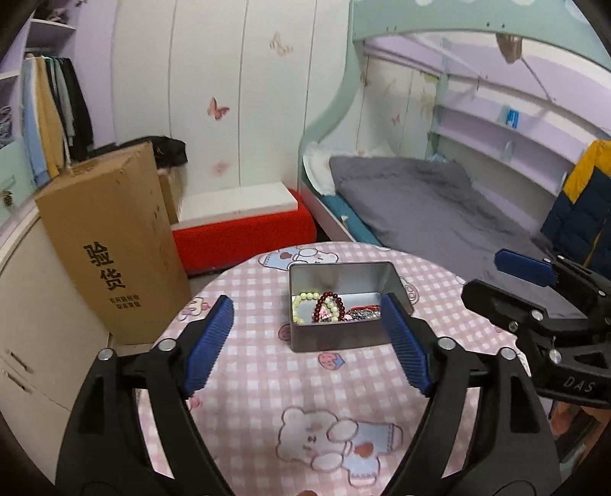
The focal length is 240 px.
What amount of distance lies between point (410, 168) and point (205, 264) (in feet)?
4.307

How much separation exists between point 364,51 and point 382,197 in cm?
96.7

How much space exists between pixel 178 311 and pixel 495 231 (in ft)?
4.923

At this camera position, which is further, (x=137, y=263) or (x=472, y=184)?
(x=472, y=184)

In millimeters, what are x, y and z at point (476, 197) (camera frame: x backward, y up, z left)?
(-1215, 246, -1088)

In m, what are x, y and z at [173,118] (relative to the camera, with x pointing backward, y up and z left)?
(-1.013, 0.630, 0.719)

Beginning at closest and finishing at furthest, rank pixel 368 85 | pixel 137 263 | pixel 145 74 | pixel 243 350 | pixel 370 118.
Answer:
pixel 243 350 < pixel 137 263 < pixel 145 74 < pixel 368 85 < pixel 370 118

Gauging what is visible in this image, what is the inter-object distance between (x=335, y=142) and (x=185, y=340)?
1539 mm

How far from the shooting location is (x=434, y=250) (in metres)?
0.789

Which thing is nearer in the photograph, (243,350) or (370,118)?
(243,350)

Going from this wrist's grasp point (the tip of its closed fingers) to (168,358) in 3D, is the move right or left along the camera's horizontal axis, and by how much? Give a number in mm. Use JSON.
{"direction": "left", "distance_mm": 47}

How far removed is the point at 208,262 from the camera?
3.823 feet

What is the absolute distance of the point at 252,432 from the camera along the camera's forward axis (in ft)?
0.573

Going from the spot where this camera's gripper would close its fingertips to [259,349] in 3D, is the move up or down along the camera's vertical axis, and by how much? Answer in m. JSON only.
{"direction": "down", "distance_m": 0.105}

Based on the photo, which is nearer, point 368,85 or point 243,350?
point 243,350

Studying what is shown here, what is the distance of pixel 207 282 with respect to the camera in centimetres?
121.8

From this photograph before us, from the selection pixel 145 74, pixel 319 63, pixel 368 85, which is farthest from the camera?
pixel 368 85

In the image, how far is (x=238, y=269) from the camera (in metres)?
0.376

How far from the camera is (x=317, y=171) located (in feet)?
4.350

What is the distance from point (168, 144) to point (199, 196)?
1.423ft

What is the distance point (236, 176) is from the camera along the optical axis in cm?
135.1

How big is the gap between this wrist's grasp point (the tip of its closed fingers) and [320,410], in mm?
170

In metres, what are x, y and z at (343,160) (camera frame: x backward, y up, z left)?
(-1.262, 0.416, -0.206)

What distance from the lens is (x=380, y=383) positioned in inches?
9.04

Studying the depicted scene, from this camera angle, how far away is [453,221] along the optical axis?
945 millimetres

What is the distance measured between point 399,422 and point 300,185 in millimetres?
1416

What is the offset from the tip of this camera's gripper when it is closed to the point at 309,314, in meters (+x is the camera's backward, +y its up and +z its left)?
(-0.181, -0.074, -0.004)
